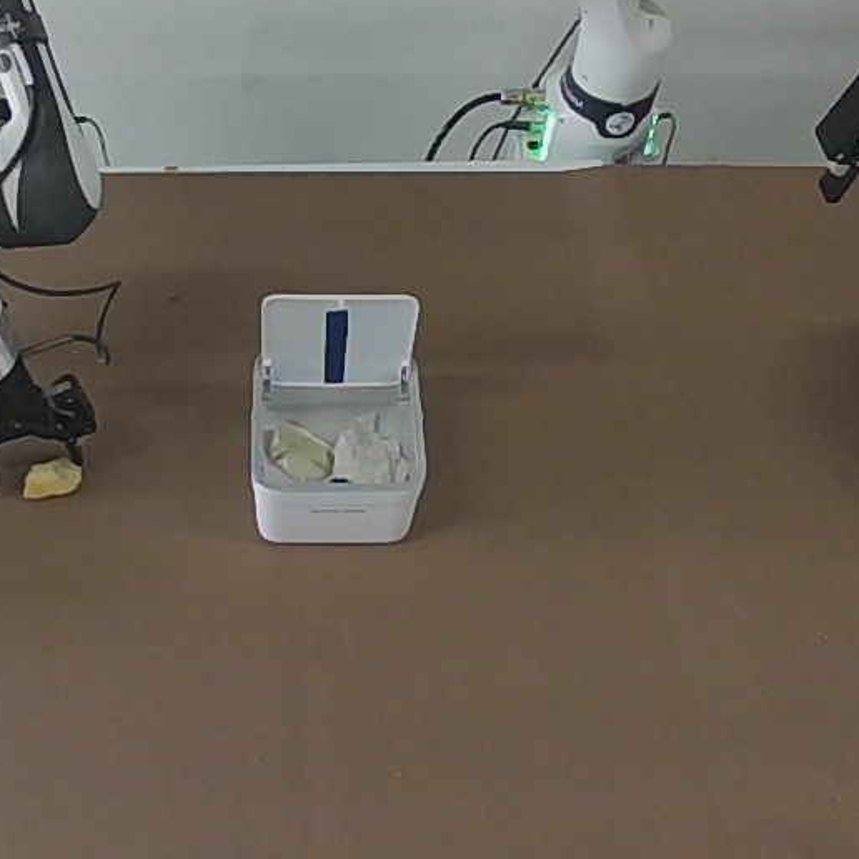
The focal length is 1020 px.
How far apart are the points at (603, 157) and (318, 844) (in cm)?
94.5
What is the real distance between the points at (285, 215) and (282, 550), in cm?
43.3
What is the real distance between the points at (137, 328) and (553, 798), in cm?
61.3
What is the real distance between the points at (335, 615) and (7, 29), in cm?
55.8
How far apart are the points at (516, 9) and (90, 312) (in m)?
1.096
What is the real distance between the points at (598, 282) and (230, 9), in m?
0.941
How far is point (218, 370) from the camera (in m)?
1.071
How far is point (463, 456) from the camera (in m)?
1.016
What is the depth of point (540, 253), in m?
1.173
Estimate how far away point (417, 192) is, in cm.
123.5
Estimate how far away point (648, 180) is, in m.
1.239
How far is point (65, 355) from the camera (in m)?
1.077
